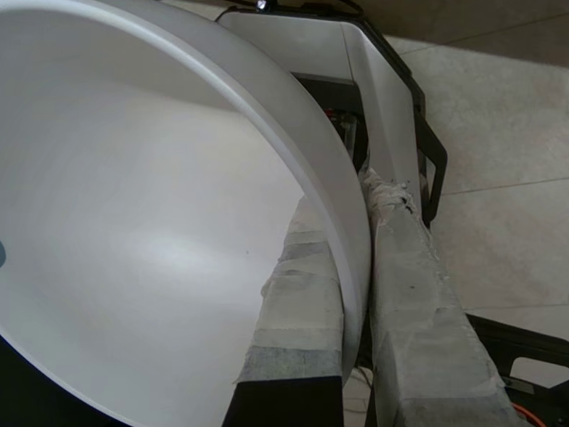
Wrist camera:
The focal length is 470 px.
the depth at the spot at pixel (x=475, y=51)? Answer: 936mm
How far back from the lens is the spot at pixel (x=513, y=83)? Answer: 937mm
What is the range offset of the spot at pixel (x=564, y=138) behind the spot at pixel (x=394, y=76)? Answer: 165mm
What's the camera depth reading for the spot at pixel (x=554, y=278)? Answer: 1095mm
the depth at the spot at pixel (x=504, y=128)? Answer: 981mm
